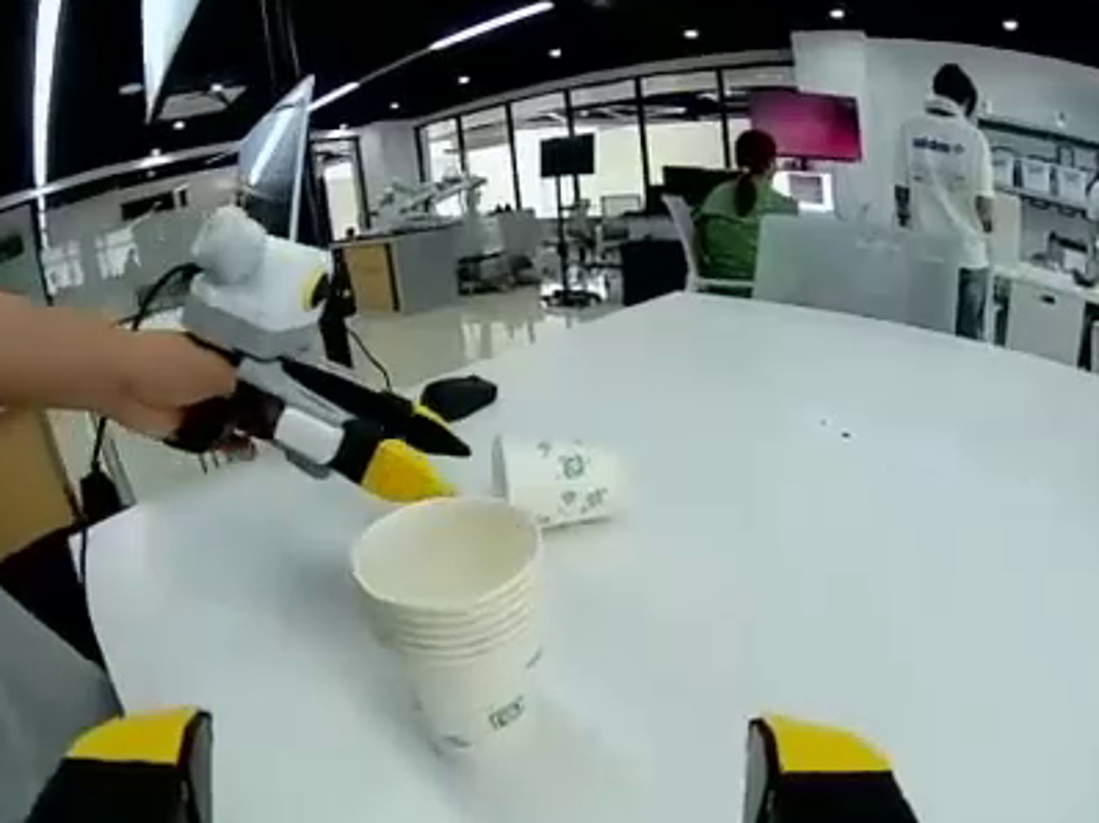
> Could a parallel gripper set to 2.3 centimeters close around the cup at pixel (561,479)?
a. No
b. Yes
a. No
